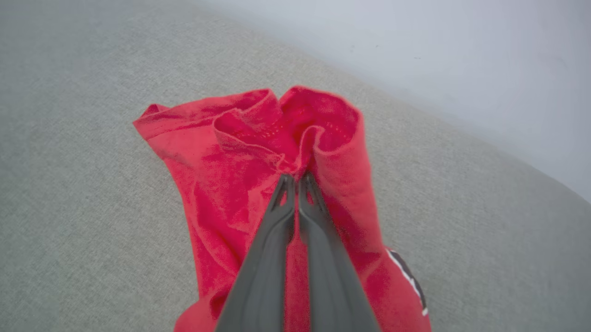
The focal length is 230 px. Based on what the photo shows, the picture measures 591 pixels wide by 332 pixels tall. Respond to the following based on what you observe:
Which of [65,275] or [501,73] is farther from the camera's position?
[501,73]

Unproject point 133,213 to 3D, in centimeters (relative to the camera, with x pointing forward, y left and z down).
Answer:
(17.9, 13.0, 4.1)

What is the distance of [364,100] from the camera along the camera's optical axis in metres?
0.286

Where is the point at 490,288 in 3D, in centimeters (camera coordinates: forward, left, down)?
(19.6, -17.9, 11.6)

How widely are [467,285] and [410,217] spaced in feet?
0.245

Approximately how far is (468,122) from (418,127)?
0.234 m

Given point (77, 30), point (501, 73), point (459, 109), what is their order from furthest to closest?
point (459, 109) > point (501, 73) > point (77, 30)

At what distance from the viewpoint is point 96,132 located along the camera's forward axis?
0.671ft

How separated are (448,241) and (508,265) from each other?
68mm

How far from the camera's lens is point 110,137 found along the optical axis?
0.204 m

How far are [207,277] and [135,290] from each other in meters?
0.052

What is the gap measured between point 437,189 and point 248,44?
29.2cm

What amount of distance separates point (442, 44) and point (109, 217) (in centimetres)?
48.2

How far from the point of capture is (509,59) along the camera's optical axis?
321mm

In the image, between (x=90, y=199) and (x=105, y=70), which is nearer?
(x=90, y=199)

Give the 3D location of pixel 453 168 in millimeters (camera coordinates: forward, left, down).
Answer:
(255, -181, 7)

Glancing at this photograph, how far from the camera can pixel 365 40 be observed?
404mm

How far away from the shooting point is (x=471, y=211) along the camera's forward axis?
231mm

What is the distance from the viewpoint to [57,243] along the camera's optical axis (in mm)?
162

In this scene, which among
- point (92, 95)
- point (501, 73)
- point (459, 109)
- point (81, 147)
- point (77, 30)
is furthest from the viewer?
point (459, 109)

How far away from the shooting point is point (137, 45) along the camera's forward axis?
0.868ft

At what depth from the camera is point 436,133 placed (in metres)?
0.286

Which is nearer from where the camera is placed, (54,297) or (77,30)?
(54,297)
